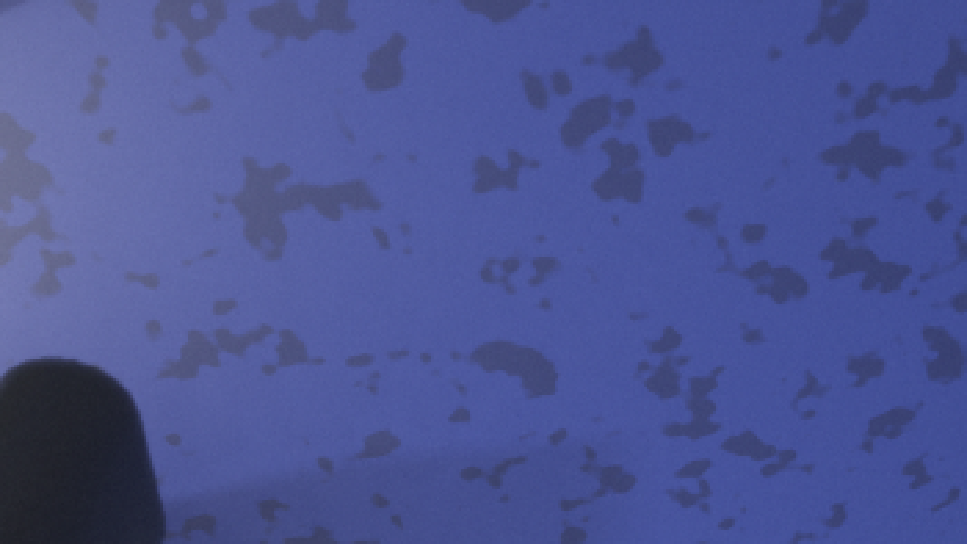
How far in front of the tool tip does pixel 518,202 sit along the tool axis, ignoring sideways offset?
Pixel 518,202: 0.114 m.
